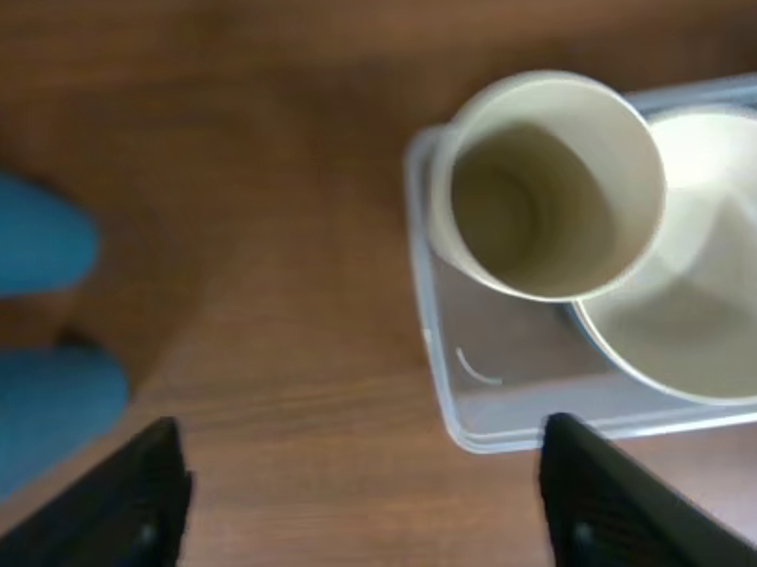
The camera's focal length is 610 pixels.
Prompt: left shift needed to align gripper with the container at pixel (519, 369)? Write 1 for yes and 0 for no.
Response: 0

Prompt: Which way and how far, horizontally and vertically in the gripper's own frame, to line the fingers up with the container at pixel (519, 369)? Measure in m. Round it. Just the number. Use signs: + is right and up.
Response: (0.11, -0.20)

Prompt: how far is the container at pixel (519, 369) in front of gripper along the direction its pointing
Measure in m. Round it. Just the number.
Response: 0.27

